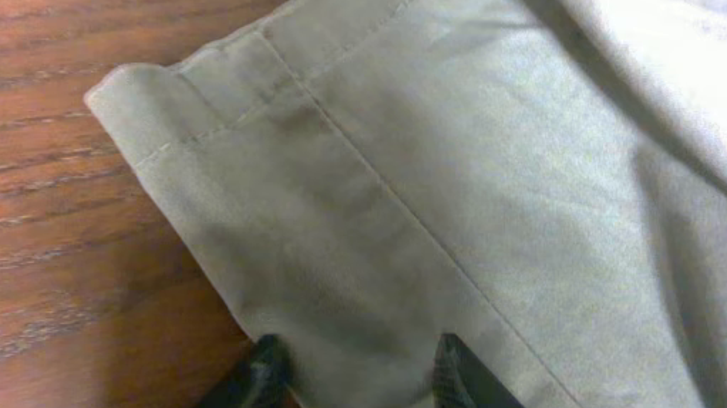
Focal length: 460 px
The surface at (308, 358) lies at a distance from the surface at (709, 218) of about 5 inches.
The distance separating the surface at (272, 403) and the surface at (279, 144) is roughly 2 inches.
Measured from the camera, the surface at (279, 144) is 4 inches away.
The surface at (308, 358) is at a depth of 4 inches.
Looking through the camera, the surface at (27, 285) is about 4 inches away.
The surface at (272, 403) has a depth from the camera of 3 inches.
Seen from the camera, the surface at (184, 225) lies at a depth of 4 inches.
